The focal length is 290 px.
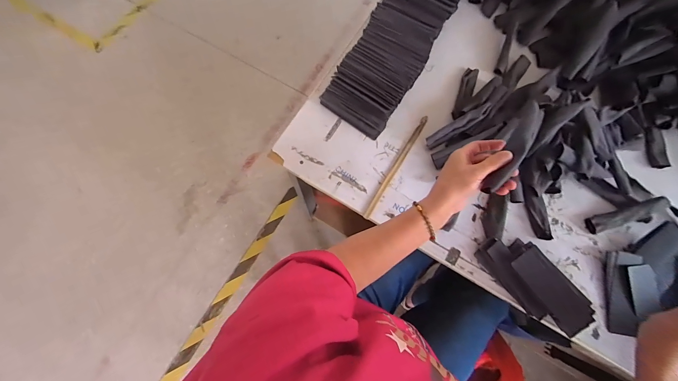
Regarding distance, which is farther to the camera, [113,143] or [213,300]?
[113,143]

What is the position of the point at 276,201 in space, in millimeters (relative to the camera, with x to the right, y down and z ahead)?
(-300, 52, 1406)

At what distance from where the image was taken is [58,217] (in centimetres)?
138.7

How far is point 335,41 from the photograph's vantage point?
1626 millimetres

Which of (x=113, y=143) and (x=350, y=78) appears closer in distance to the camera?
(x=350, y=78)

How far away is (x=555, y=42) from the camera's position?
2.349 feet

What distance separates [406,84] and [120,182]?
1.440 meters

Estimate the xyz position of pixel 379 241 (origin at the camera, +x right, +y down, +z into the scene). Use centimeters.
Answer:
(6.2, 7.9, 45.4)

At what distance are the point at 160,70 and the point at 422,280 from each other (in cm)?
169.4

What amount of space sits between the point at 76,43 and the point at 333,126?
1948 mm

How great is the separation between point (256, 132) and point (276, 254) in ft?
2.086

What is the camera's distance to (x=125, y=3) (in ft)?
5.754

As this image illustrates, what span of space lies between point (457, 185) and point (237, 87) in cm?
148.7

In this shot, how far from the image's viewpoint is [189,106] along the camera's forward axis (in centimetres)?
154.3

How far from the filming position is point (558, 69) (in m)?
0.670

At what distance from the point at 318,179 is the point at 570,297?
522mm

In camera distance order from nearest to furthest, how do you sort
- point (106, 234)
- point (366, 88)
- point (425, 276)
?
1. point (366, 88)
2. point (425, 276)
3. point (106, 234)

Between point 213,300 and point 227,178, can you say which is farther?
point 227,178

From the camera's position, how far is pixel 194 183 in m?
1.430

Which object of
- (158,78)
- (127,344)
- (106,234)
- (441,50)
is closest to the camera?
(441,50)

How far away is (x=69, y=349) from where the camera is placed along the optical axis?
1.242 meters

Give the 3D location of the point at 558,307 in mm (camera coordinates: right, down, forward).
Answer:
(391, 209, 525)

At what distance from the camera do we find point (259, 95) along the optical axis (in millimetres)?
1581
